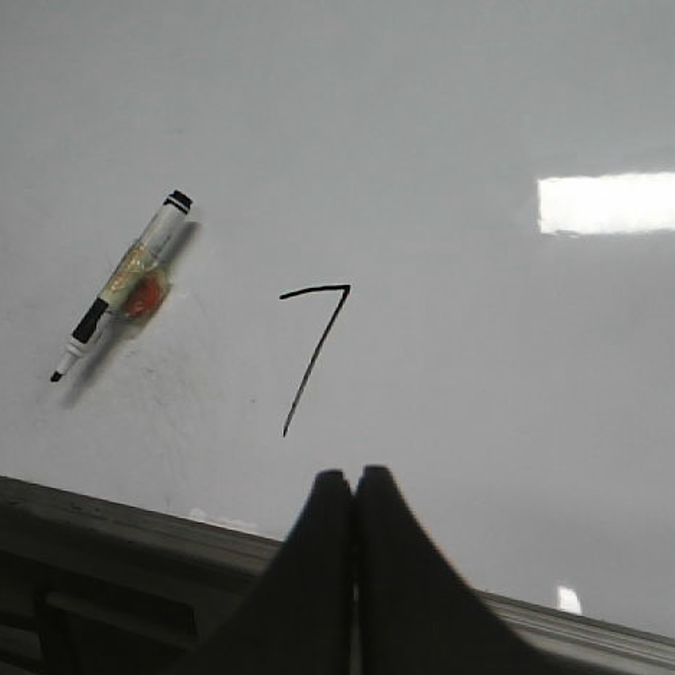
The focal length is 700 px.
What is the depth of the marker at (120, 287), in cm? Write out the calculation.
Real size: about 13.6 cm
Opposite edges: (53, 380), (186, 198)
Size in the image = sqrt((186 - 53)^2 + (380 - 198)^2) = 225 px
Depth = focal length * real size / size in the image = 700 * 13.6 / 225 = 42.3 cm
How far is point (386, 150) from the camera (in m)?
0.415
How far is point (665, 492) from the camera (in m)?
0.301
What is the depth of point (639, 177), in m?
0.350
